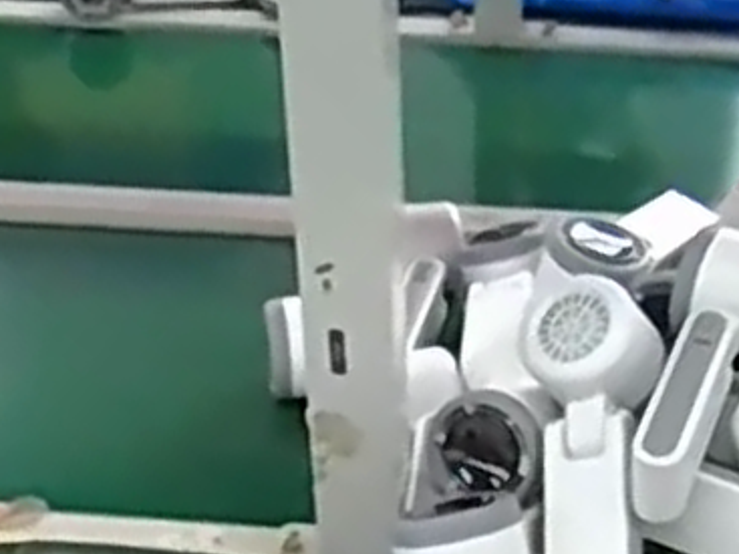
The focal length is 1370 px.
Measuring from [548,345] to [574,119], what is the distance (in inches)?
28.20

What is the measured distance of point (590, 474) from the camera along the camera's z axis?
0.595m

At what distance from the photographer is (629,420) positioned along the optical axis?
1.975ft

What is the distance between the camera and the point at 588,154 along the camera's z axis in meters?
1.335

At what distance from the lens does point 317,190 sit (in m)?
0.555

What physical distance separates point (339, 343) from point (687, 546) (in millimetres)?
178

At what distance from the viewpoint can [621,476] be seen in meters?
0.591

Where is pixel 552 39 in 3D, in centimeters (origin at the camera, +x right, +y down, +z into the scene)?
(16.7, -21.6, 124.3)

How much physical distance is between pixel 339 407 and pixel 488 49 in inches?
27.46

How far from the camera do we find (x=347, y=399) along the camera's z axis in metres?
0.618

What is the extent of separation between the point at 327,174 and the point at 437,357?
0.220 meters

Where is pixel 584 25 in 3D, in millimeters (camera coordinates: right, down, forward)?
(199, -232, 1257)

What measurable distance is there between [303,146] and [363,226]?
0.050 metres

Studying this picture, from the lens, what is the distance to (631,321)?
2.016 feet

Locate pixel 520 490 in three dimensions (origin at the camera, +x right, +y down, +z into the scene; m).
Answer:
(0.070, 0.099, 0.630)

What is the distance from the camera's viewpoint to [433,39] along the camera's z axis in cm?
123.6

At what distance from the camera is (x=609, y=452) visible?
59.7 centimetres
